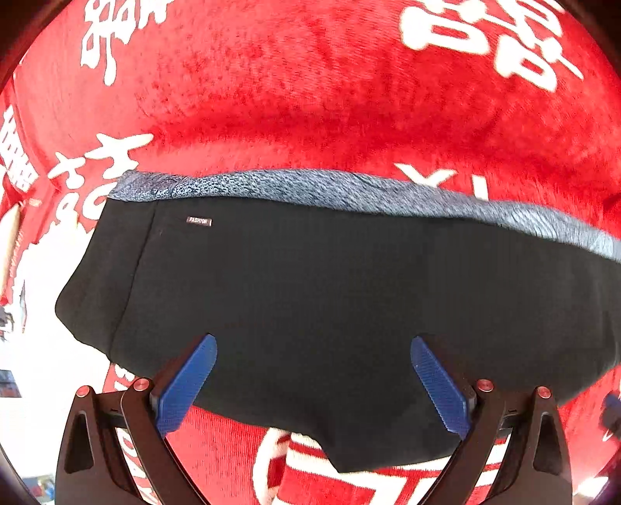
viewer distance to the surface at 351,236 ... 16.9 cm
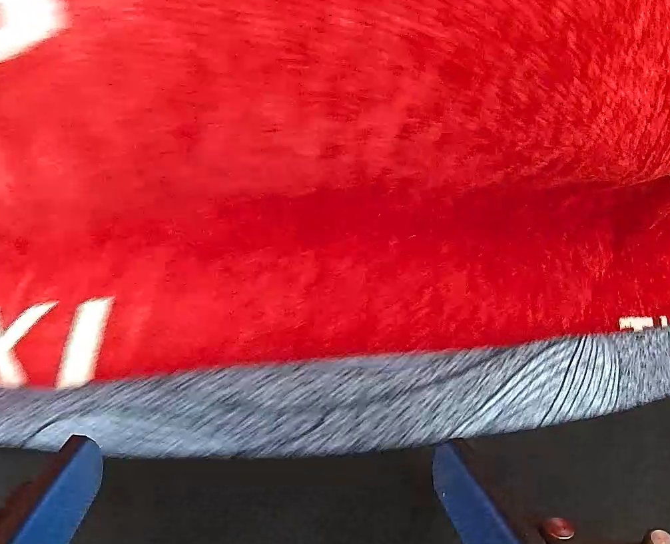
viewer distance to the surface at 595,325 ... 15.3 cm
